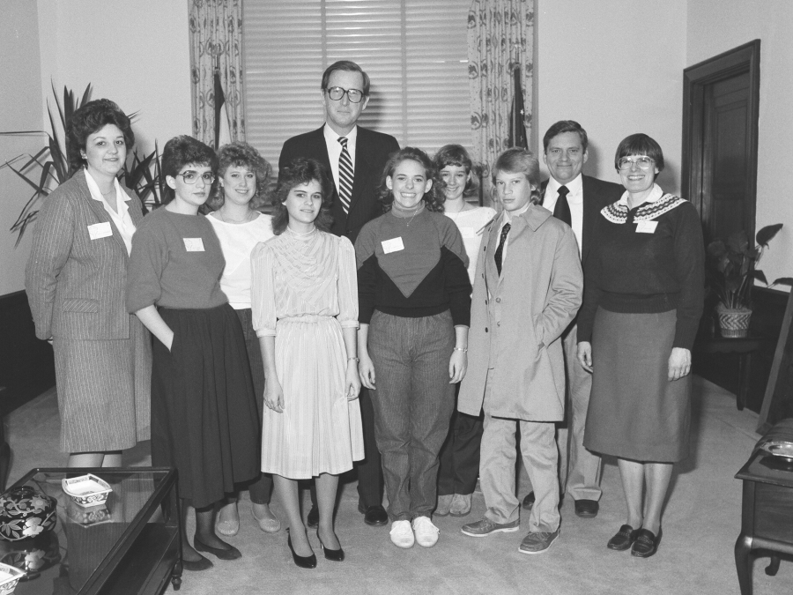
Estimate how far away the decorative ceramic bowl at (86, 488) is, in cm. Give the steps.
Endpoints: (62, 488), (112, 489)
Real size ≈ 15.2 cm
Size in the image = √((112 - 62)² + (489 - 488)²) = 50 px
Focal length ≈ 810 px
Depth = focal length × real size / size in the image = 810 × 15.2 / 50 = 246.2 cm
